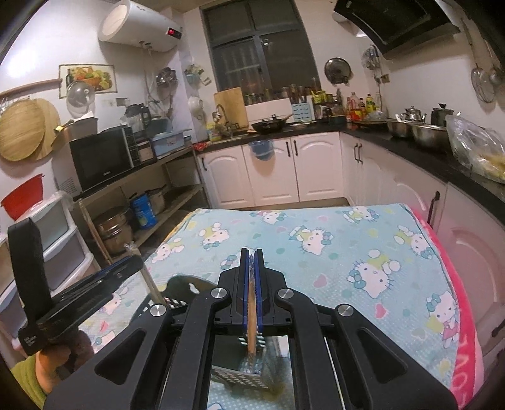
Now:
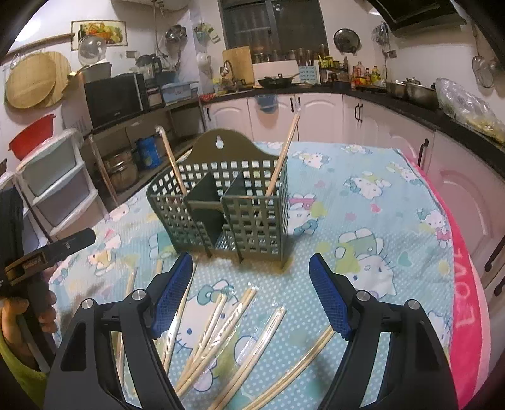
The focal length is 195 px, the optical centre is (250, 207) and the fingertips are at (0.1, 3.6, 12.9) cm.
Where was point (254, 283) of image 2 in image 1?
[246, 408]
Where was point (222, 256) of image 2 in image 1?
[214, 379]
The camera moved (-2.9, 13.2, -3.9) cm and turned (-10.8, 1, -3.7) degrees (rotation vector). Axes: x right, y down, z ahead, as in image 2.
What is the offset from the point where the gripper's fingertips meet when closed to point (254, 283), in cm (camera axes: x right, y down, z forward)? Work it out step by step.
Same point in image 1: (246, 408)
Lens distortion: too large to triangulate
Depth by eye ≈ 22.8 cm
Right of the camera ≈ 0.5 cm
Down from the camera ≈ 9.5 cm
Offset = (right, down, depth) - fingertips = (0.5, 9.5, 22.8) - (0.1, 3.6, 12.9) = (0.4, 5.9, 9.9) cm
Between the fingers? no
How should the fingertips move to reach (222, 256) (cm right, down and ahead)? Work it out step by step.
Same point in image 1: (214, 379)
Lens distortion: too large to triangulate
Depth by eye ≈ 27.3 cm
Right of the camera ≈ -4.1 cm
Down from the camera ≈ 7.1 cm
Offset = (right, down, depth) - fingertips = (-4.1, 7.1, 27.3) - (0.1, 3.6, 12.9) = (-4.2, 3.5, 14.4) cm
Between the fingers? no
